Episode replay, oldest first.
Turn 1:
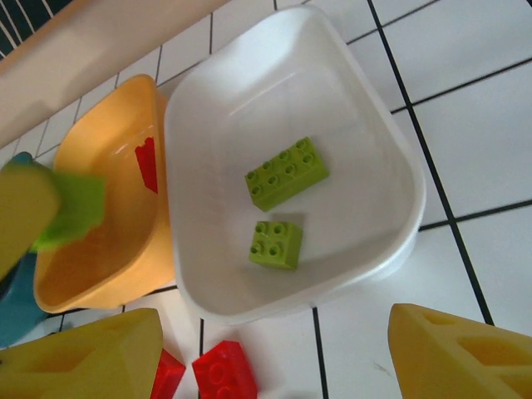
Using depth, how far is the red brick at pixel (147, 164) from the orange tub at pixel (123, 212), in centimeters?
Looks like 6.8 centimetres.

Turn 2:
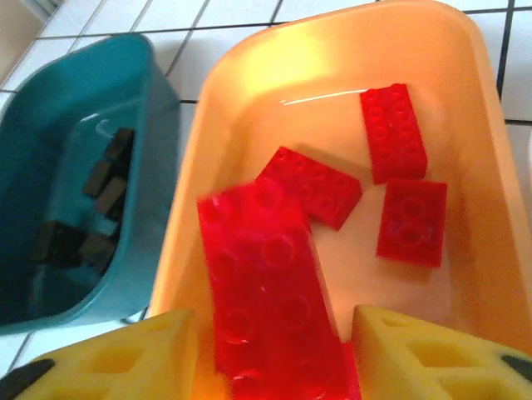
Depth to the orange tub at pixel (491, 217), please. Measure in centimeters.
It's 14.2 centimetres away.

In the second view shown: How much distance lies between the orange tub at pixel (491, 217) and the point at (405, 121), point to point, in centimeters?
approx 8.6 centimetres

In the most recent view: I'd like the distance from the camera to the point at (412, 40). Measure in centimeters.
Approximately 20.1 centimetres.

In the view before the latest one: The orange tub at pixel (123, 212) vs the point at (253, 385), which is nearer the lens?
The point at (253, 385) is closest.

